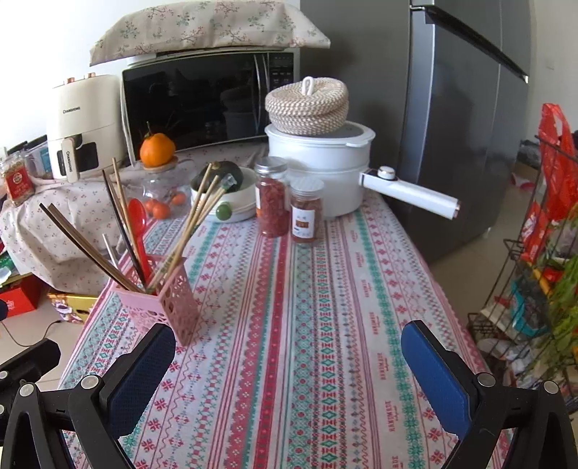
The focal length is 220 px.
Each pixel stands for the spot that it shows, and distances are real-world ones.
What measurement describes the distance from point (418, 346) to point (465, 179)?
92.1cm

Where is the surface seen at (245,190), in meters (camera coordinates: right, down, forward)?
(-0.093, -0.106, 0.533)

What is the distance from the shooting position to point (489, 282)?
0.884m

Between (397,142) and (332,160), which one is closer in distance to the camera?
(332,160)

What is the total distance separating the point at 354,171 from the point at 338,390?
0.411 meters

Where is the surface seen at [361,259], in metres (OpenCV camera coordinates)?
(0.132, 0.032, 0.477)

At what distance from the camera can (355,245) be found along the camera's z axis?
51.3 cm

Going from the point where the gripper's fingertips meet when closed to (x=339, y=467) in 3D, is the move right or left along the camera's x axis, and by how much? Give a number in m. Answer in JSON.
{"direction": "right", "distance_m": 0.048}

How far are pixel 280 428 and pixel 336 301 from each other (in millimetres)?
211

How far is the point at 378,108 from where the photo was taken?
0.646 meters

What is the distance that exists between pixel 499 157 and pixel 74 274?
169.2 cm

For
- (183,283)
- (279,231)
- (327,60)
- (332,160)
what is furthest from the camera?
(327,60)

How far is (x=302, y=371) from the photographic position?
0.296 meters

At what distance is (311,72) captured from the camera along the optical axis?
707mm

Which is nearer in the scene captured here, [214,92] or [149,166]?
[149,166]

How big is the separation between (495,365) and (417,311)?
20.6cm

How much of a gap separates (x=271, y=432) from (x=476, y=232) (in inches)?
52.11

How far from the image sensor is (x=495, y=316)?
1.255ft

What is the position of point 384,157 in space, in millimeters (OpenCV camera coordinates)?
(268, -239, 691)

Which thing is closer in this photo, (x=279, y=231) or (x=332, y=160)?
(x=332, y=160)

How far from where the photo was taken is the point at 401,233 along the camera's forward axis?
0.543 metres

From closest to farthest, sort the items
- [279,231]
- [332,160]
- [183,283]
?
1. [183,283]
2. [332,160]
3. [279,231]

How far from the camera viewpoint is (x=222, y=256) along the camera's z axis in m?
0.479

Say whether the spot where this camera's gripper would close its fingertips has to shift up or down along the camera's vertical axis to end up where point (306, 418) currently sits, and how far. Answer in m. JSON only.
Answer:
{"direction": "down", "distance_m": 0.157}

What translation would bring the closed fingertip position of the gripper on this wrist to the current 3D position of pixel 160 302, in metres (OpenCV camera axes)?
(-0.145, 0.030, 0.135)

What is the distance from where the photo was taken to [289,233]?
0.546 metres

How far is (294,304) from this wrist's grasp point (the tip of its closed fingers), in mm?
267
